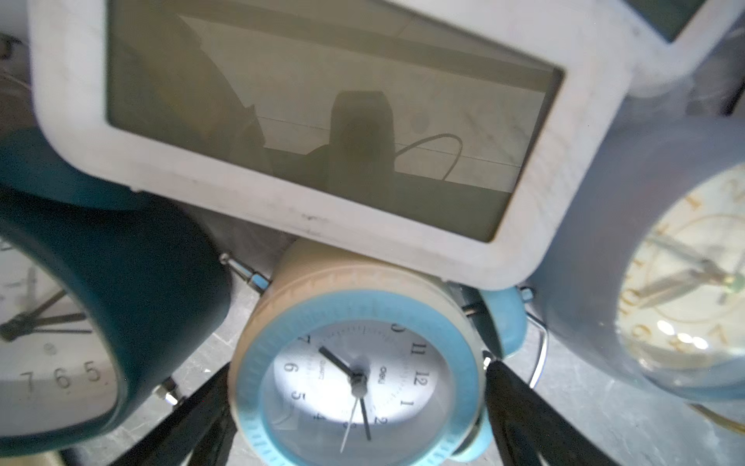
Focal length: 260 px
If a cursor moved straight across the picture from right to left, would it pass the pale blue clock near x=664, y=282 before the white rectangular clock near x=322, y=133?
yes
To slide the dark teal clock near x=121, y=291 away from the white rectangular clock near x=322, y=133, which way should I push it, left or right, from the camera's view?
left
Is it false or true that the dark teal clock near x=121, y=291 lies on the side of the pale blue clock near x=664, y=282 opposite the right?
true
